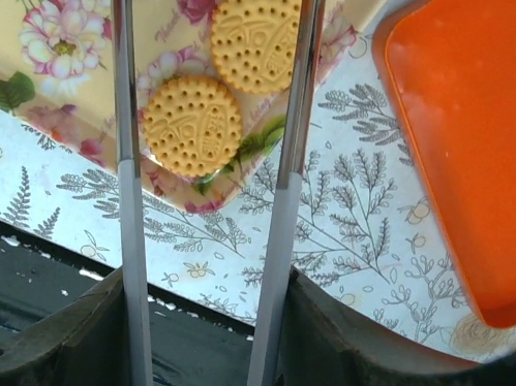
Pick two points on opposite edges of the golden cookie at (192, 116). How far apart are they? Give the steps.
True size ≈ 4.8 cm
Opposite edges: (192, 76), (192, 177)
Apparent size = 177 - 76 = 101 px
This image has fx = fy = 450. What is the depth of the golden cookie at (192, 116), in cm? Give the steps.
Depth = focal length × true size / apparent size = 450 × 4.8 / 101 = 21.4 cm
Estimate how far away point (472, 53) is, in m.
0.21
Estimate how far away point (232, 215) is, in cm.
25.1
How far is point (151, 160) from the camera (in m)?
0.23
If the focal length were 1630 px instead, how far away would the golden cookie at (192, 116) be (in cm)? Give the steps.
Depth = focal length × true size / apparent size = 1630 × 4.8 / 101 = 77.5 cm
